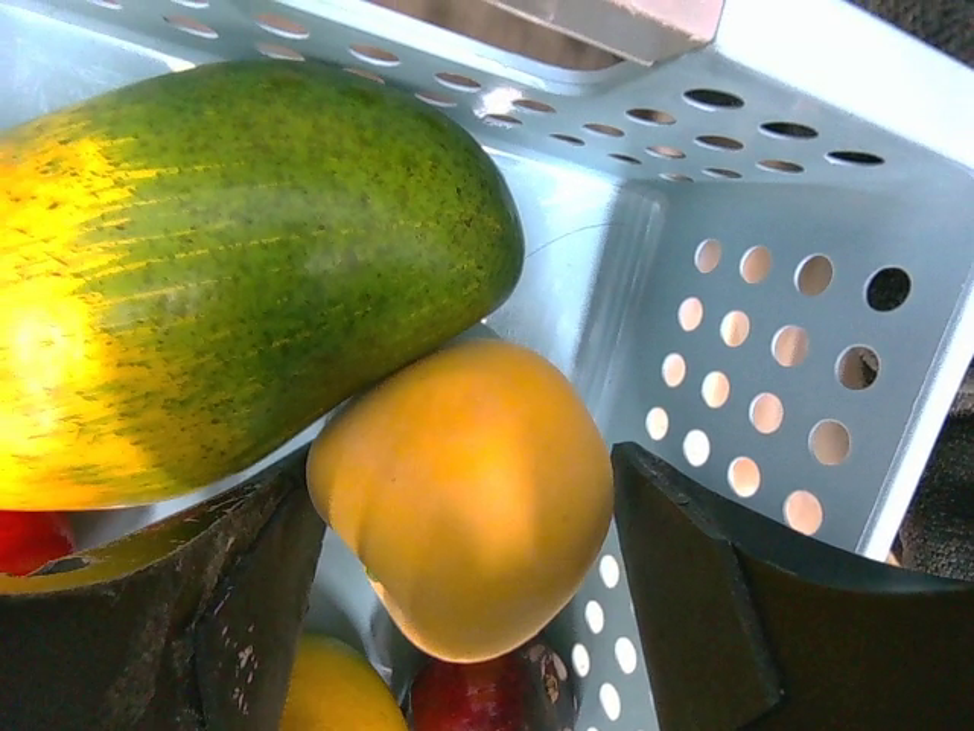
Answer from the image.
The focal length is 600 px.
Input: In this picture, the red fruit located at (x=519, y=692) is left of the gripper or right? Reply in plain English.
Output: The red fruit located at (x=519, y=692) is positioned to the gripper's right.
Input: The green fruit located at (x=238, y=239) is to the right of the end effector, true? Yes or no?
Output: no
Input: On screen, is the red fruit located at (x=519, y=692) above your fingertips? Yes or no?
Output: No.
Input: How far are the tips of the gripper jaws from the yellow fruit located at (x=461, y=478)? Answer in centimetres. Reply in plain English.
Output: The yellow fruit located at (x=461, y=478) sits 5.2 centimetres from the gripper's fingertips.
